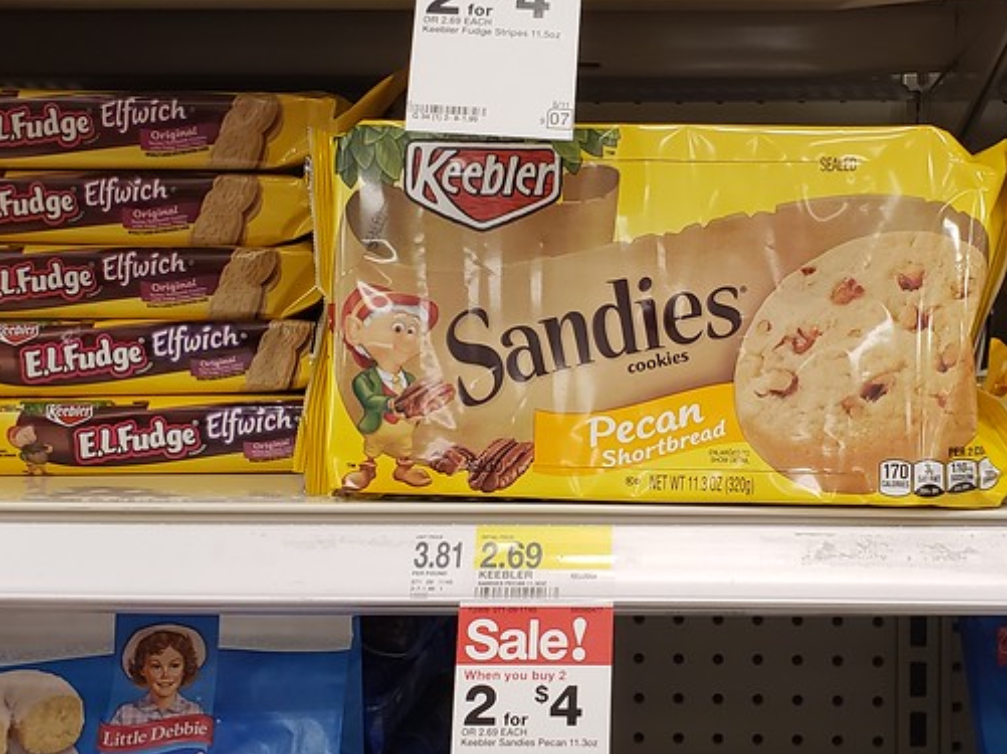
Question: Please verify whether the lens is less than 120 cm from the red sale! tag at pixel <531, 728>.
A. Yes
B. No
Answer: A. Yes

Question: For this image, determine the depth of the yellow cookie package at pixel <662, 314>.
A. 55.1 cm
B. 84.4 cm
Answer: A. 55.1 cm

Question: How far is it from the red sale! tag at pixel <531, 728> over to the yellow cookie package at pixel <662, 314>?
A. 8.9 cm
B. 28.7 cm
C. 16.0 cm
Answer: C. 16.0 cm

